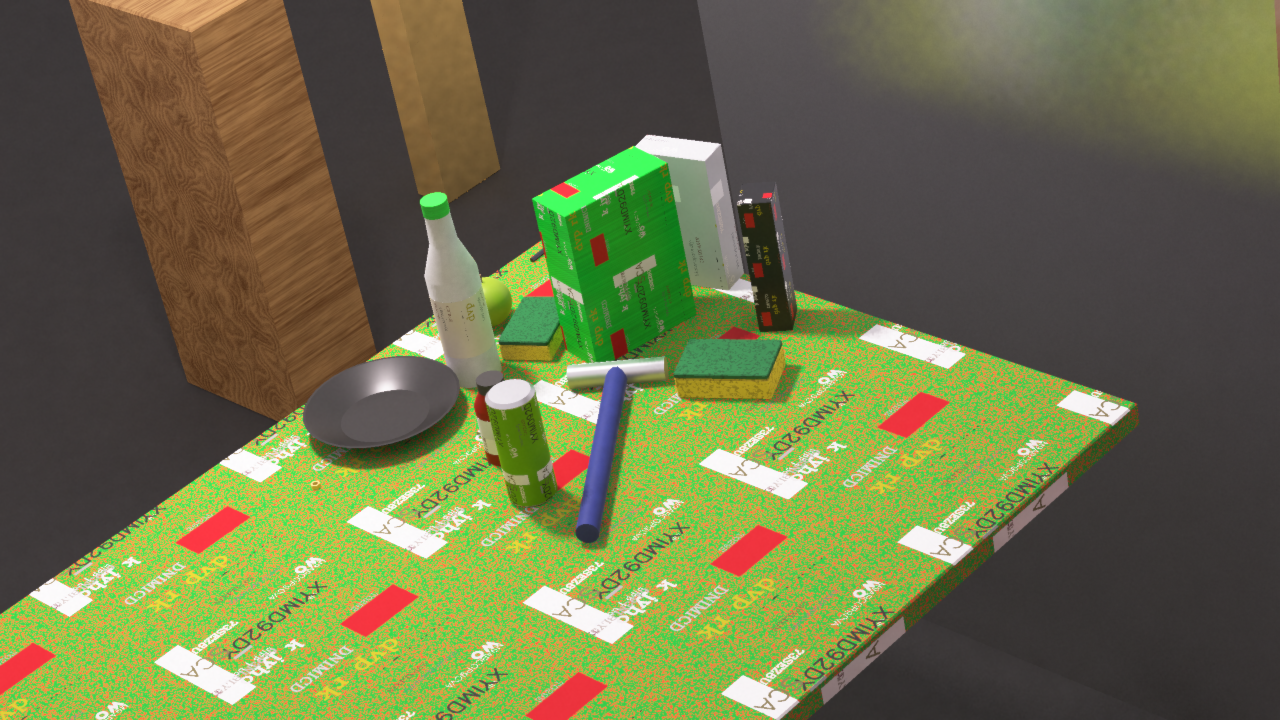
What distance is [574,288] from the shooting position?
3.209 m

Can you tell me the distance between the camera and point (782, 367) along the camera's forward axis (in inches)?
125.35

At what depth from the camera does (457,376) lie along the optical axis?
10.723ft

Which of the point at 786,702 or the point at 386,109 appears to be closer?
the point at 786,702

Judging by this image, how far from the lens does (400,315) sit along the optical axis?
488.3 centimetres

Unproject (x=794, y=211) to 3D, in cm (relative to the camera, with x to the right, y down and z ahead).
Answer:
(19.8, -19.1, 370.9)

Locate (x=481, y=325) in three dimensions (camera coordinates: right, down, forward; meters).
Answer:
(-0.177, -0.039, 3.237)

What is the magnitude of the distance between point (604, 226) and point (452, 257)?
0.171 meters

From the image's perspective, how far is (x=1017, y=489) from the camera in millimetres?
2935

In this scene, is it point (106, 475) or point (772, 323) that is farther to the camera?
point (106, 475)

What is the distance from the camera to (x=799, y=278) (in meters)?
3.773

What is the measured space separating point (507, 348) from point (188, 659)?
1.864ft

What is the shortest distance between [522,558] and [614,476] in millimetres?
156

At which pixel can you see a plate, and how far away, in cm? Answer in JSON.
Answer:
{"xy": [381, 402], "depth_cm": 327.0}

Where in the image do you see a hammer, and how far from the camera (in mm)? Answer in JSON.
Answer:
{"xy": [607, 427], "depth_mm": 3112}

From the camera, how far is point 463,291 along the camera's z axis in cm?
320.4

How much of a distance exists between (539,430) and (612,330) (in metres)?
0.267

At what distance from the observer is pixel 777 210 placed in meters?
3.199

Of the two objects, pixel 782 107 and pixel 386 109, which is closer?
pixel 782 107
